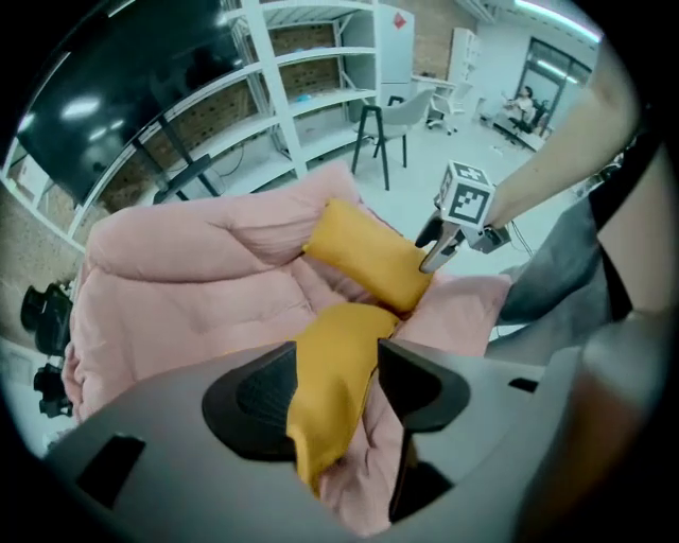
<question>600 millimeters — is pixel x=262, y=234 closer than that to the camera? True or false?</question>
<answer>true</answer>
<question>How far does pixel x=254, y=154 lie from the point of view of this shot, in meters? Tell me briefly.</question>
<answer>The camera sees pixel x=254, y=154 at a depth of 1.388 meters.</answer>
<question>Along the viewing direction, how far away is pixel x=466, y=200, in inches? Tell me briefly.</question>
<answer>In camera coordinates, pixel x=466, y=200 has a depth of 6.9 inches.</answer>
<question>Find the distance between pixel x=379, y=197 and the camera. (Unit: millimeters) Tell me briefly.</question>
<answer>The camera is separated from pixel x=379, y=197 by 1174 millimeters.</answer>
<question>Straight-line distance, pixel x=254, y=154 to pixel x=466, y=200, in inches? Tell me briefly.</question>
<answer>A string stretched from pixel x=254, y=154 to pixel x=466, y=200 would measure 77.1 inches.</answer>
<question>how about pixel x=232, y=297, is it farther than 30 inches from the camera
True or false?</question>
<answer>false</answer>
